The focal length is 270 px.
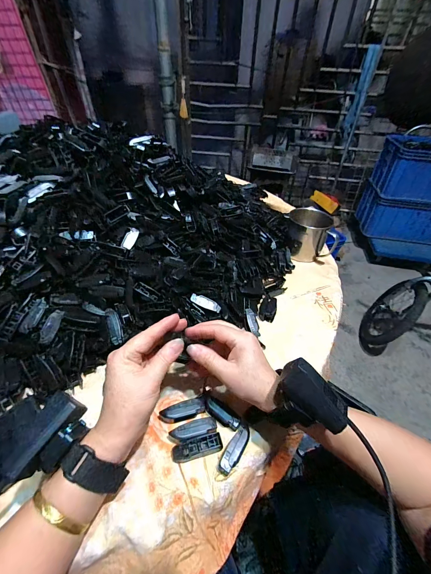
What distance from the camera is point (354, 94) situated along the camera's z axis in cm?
214.9

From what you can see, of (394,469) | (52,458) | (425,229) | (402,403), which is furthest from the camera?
(425,229)

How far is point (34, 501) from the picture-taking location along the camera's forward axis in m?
0.221

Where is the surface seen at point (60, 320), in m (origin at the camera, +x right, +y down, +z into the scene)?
(-0.215, 0.047, 0.368)

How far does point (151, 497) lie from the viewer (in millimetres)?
273

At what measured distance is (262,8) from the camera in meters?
1.865

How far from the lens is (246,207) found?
59.8 centimetres

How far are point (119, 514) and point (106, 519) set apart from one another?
0.042 feet

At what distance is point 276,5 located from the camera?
72.75 inches

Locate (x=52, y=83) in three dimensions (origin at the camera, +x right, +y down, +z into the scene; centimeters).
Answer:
(-125.5, -156.9, 206.7)

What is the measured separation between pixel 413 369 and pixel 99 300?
154.0 centimetres

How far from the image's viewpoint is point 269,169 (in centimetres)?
216.9

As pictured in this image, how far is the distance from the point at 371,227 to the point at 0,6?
2974 mm

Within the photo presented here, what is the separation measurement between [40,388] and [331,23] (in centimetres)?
270.3

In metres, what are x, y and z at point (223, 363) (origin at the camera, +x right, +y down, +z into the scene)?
(0.008, 0.084, 0.289)

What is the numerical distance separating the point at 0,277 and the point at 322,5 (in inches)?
101.97

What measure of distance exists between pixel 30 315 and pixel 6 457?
0.544 ft

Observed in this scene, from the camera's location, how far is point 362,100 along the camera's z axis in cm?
207.1

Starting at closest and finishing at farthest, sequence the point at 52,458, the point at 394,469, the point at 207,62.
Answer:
the point at 52,458
the point at 394,469
the point at 207,62

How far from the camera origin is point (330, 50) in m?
2.000

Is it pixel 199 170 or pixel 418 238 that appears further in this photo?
pixel 418 238

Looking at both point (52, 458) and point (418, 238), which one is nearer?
point (52, 458)

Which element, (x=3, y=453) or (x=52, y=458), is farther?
(x=3, y=453)
